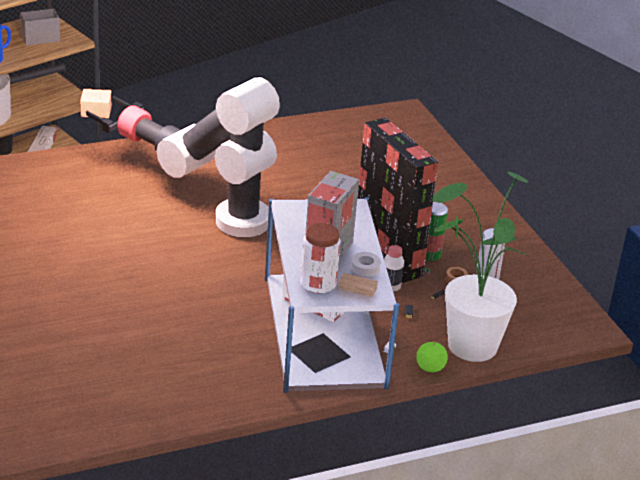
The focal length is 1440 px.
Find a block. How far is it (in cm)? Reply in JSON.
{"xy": [358, 284], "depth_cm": 280.3}
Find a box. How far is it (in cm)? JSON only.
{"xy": [335, 206], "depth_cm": 278.6}
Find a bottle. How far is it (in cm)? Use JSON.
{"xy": [394, 266], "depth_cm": 313.9}
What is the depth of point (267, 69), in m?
5.97
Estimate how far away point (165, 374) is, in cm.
289.4
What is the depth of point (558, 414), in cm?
429.6
